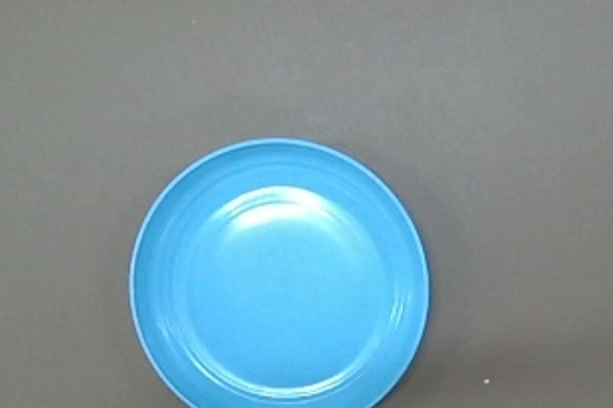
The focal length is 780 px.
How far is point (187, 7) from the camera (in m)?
0.51
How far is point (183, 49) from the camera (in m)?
0.52
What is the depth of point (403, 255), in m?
0.51
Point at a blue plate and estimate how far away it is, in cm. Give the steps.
Pixel: (279, 287)
Opposite edges: (129, 288), (429, 288)
Apparent size = 429 - 129 = 300 px
Actual size ≈ 19.9 cm
Depth = focal length * actual size / apparent size = 780 * 19.9 / 300 = 51.7 cm
